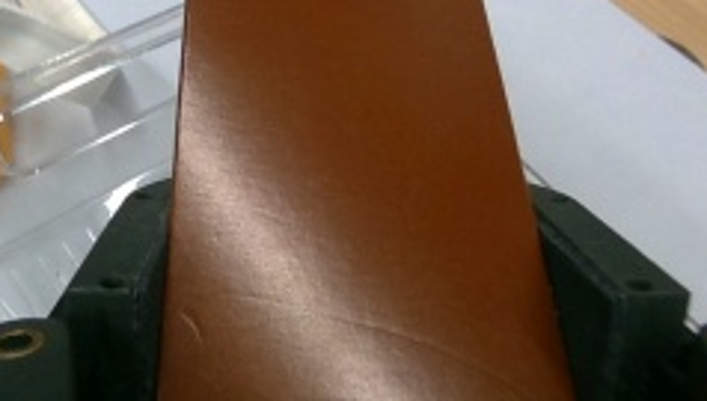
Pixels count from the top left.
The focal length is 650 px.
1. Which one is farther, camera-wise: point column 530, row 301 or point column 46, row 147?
point column 46, row 147
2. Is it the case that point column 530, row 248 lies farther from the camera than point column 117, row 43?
No
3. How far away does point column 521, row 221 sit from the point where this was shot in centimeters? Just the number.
8.9
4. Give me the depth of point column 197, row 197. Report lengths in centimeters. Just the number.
8.3
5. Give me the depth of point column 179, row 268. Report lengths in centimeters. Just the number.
7.9
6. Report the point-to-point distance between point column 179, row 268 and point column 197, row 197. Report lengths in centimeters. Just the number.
1.0
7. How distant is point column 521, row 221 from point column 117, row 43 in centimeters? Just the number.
14.7
